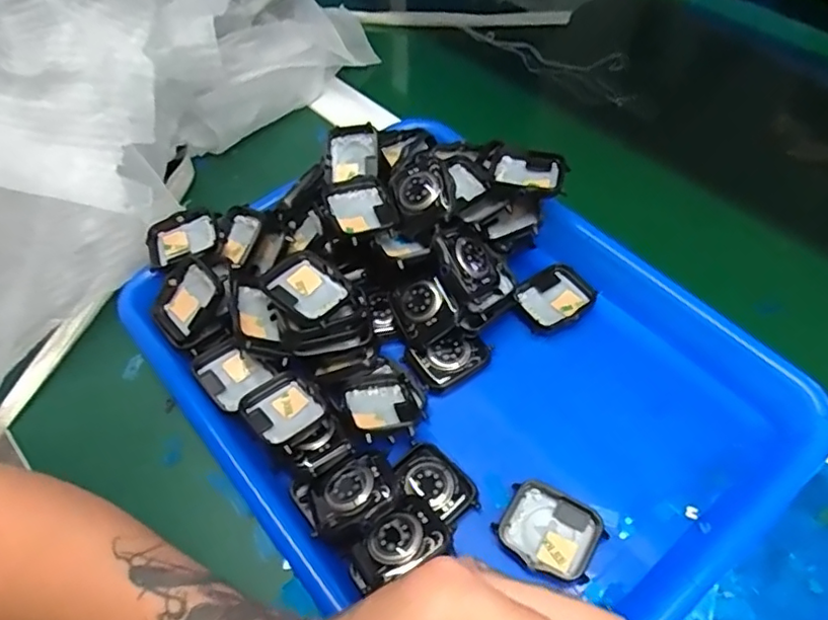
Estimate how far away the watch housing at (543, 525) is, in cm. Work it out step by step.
Endpoints: (505, 509), (592, 556)
True span ≈ 4.8 cm
Apparent span = sqrt((592 - 505)^2 + (556 - 509)^2) = 99 px
Focal length ≈ 590 px
Distance = focal length * true span / apparent span = 590 * 4.8 / 99 = 28.6 cm
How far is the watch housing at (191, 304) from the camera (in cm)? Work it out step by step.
Endpoints: (190, 258), (190, 349)
True span ≈ 5.3 cm
Apparent span = 349 - 258 = 91 px
Distance = focal length * true span / apparent span = 590 * 5.3 / 91 = 34.4 cm
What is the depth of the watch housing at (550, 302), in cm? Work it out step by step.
Endpoints: (525, 319), (582, 278)
True span ≈ 4.2 cm
Apparent span = sqrt((582 - 525)^2 + (319 - 278)^2) = 70 px
Distance = focal length * true span / apparent span = 590 * 4.2 / 70 = 35.4 cm
